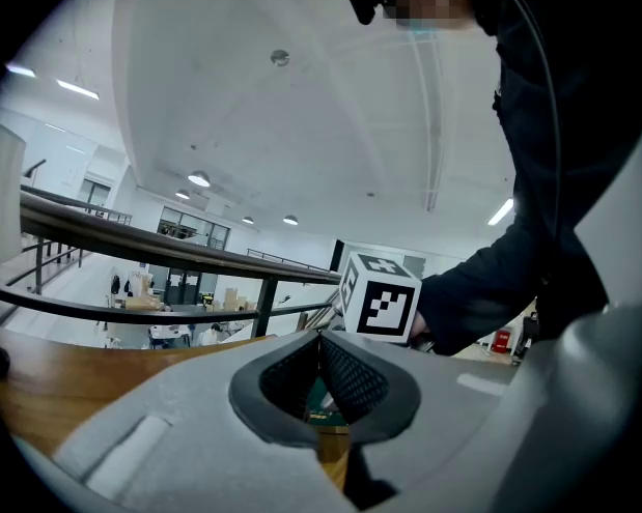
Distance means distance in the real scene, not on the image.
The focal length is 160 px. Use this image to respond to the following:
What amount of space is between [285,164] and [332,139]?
67.15 inches

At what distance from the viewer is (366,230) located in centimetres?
513.5

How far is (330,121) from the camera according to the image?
2.334 metres

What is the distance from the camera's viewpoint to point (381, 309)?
0.138m

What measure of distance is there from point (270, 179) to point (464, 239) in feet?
21.084

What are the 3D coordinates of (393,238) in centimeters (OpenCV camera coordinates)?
(232.7, -56.8, 474.2)

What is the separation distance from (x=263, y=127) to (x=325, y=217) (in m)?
3.671

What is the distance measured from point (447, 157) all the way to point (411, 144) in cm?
71.6

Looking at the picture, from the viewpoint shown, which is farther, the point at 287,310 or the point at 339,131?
the point at 339,131

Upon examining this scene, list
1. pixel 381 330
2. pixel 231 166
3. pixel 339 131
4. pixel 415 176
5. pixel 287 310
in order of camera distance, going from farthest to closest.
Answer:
1. pixel 231 166
2. pixel 415 176
3. pixel 339 131
4. pixel 287 310
5. pixel 381 330

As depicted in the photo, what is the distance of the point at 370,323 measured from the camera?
13.9 centimetres

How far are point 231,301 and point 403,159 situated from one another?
9.230 meters

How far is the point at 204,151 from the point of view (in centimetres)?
345.5

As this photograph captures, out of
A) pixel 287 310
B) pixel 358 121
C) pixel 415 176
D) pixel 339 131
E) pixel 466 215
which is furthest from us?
pixel 466 215

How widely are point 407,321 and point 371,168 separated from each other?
13.389 feet

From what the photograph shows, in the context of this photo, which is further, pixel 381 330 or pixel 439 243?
pixel 439 243

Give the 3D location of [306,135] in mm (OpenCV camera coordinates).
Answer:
(-305, -2536, 2788)

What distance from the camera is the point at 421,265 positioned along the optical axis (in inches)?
216.31

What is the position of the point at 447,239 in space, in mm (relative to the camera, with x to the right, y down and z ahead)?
(3785, -500, 3933)

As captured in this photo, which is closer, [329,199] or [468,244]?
[468,244]

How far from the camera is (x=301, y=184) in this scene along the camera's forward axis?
493.3 cm

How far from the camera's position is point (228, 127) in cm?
264.4

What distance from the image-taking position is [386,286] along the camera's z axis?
138 millimetres
